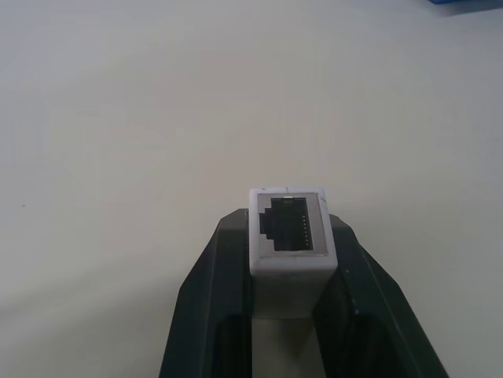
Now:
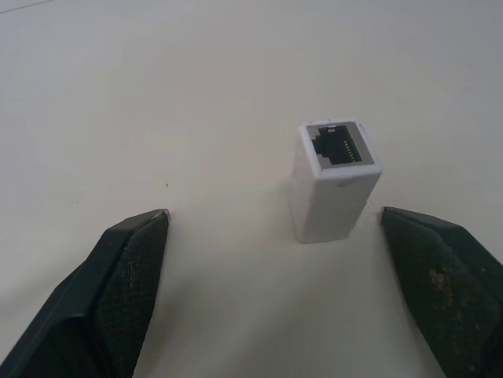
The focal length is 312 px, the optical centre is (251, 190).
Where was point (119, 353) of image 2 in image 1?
on the gripper
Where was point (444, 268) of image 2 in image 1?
on the gripper
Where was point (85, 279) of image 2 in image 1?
on the gripper
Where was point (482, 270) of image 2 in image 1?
on the gripper
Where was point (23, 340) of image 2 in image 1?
on the gripper
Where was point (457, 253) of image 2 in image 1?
on the gripper
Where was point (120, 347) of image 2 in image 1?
on the gripper
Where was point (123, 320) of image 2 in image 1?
on the gripper
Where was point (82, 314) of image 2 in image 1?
on the gripper
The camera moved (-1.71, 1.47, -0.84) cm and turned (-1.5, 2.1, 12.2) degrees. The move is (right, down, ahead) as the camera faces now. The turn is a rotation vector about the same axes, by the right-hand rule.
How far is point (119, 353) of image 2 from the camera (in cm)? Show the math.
In image 1: it moves with the camera, so can't triangulate
Estimated depth ≈ 6.3 cm
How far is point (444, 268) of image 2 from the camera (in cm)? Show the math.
In image 1: it moves with the camera, so can't triangulate
Estimated depth ≈ 6.7 cm
